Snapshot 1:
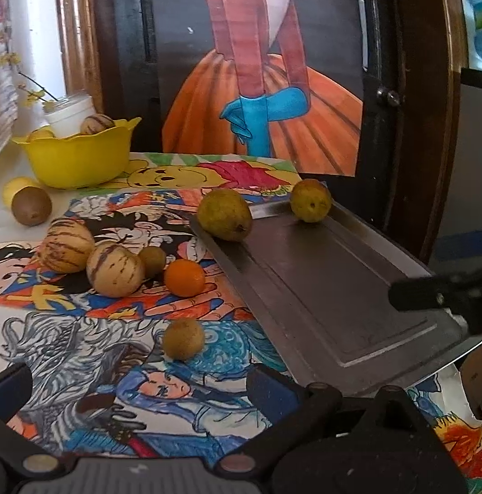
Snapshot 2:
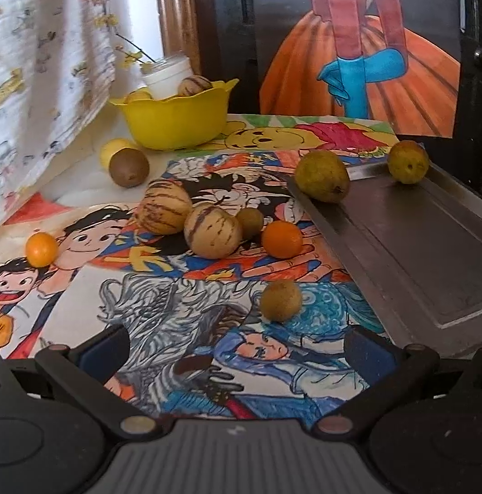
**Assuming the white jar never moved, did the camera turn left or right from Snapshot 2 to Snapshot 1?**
Right.

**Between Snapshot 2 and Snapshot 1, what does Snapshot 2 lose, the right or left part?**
Right.

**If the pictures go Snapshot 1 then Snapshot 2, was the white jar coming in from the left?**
Yes.

